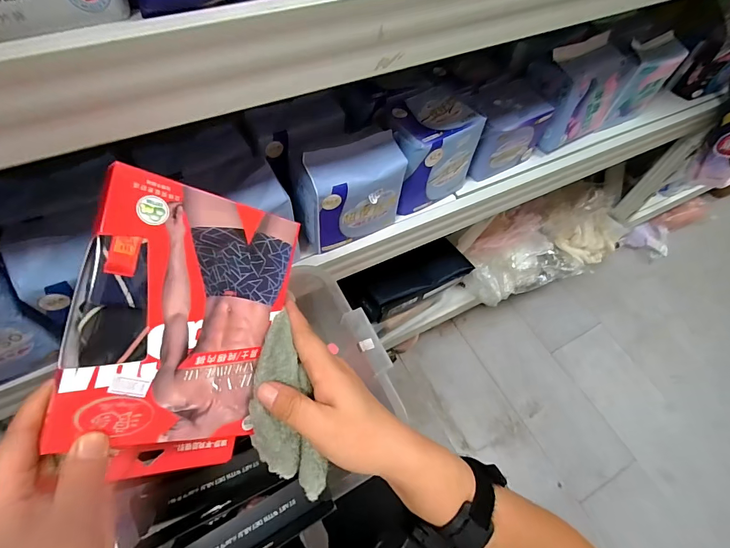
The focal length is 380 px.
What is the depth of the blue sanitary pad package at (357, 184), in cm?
47.3
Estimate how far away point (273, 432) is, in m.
0.276
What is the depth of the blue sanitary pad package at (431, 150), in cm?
53.0
